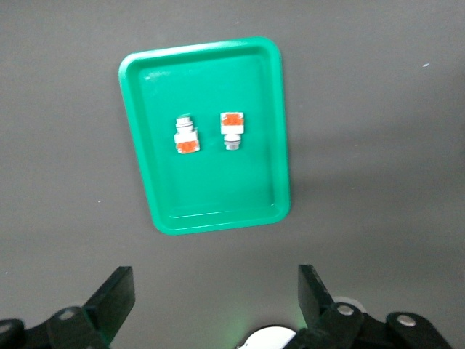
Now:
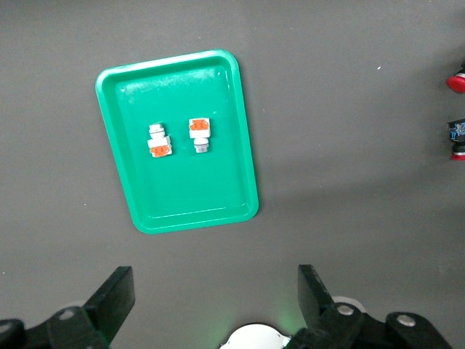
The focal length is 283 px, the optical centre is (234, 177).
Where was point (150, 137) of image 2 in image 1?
[176, 131]
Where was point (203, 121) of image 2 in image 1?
[237, 115]
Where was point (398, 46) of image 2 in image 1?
[450, 41]
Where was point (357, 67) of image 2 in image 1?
[404, 64]
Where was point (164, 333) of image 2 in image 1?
[179, 335]
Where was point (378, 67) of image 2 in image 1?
[426, 65]
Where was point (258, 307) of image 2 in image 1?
[278, 310]
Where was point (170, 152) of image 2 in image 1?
[198, 148]
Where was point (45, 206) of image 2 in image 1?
[55, 202]
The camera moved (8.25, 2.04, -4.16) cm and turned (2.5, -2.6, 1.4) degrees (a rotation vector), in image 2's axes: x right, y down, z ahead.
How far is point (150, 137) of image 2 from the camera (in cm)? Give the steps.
Same point in image 1: (176, 131)
Lens distortion: small
Corrected for the turn = (176, 131) rotated by (-2.5, 2.6, -1.4) degrees = (189, 145)
Disparity in x = 189 - 150 = 39 px
Pixels from centre = 189 - 234 = -45 px
Depth = (focal length * move right - pixels from centre * move ahead) / disparity = (283 * 8.25 - (-45) * (-4.16)) / 39 = (2334.75 - 187.2) / 39 = 2147.55 / 39 = 55.1 cm
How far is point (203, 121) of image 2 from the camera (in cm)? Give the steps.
Same point in image 1: (237, 115)
Lens distortion: small
Corrected for the turn = (237, 115) rotated by (-2.5, 2.6, -1.4) degrees = (248, 128)
Disparity in x = 248 - 203 = 45 px
Pixels from centre = 248 - 234 = 14 px
Depth = (focal length * move right - pixels from centre * move ahead) / disparity = (283 * 8.25 - 14 * (-4.16)) / 45 = (2334.75 - (-58.24)) / 45 = 2392.99 / 45 = 53.2 cm
